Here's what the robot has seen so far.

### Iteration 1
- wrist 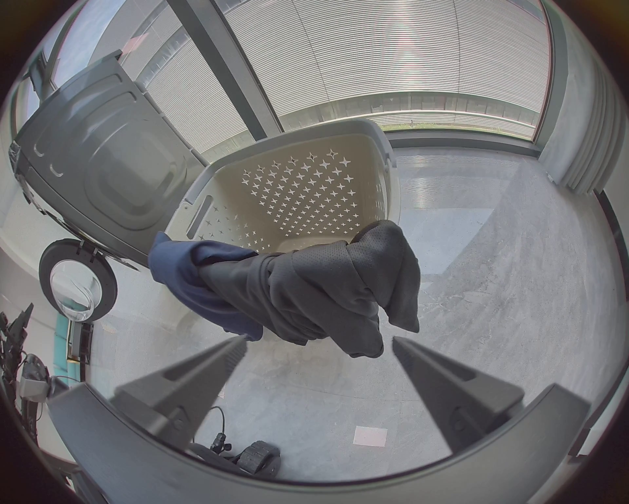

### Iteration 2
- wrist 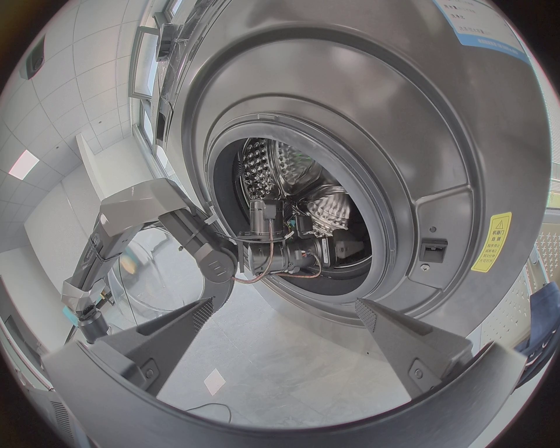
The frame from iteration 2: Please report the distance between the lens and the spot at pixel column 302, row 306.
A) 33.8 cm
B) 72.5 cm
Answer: A
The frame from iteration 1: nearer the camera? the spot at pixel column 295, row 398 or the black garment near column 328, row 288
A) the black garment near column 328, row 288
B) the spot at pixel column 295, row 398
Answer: A
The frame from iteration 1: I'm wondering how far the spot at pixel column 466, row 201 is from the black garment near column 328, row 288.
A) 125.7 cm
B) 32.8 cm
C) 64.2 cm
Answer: C
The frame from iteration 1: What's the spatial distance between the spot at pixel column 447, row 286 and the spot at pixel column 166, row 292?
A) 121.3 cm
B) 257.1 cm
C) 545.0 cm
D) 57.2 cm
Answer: A
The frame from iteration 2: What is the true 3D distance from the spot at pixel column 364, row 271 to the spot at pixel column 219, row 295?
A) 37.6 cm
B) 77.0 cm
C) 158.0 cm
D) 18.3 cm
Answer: A
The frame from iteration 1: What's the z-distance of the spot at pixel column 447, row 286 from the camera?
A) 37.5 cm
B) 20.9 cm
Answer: A
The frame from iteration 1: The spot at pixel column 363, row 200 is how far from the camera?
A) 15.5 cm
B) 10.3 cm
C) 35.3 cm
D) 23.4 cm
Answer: C
